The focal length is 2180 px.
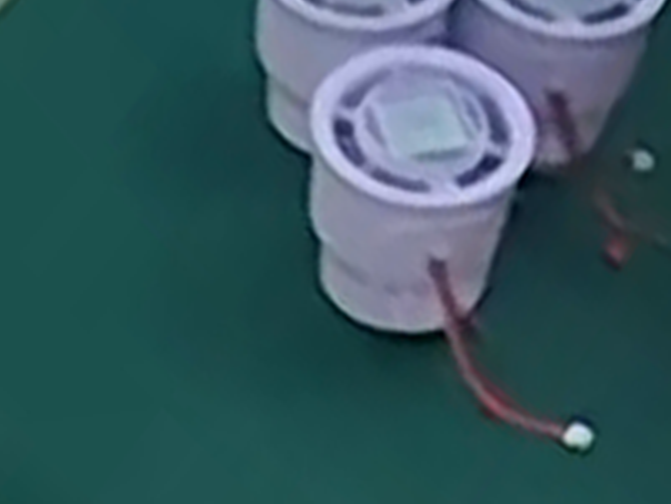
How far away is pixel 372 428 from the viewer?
0.588 metres

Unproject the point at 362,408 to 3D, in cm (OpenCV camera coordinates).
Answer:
(0.7, 4.2, 58.9)

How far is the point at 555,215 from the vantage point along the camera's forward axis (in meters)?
0.581

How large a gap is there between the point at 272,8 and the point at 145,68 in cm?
5.3

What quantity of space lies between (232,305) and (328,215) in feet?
0.208

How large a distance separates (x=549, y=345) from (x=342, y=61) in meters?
0.095

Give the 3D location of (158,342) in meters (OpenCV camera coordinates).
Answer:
(-0.048, 0.024, 0.588)

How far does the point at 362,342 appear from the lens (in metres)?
0.580

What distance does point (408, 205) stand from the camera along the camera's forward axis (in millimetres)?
522

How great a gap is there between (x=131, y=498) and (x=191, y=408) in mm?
30

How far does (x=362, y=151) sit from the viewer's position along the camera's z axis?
0.527 m

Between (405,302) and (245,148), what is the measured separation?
0.076m

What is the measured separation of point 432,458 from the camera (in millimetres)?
591

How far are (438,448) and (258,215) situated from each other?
3.15 inches

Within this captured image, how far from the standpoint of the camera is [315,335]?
0.588 meters

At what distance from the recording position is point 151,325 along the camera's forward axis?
0.588 meters

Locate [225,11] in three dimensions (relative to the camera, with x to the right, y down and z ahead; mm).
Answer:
(-31, -67, 609)

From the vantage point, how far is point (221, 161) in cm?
59.1
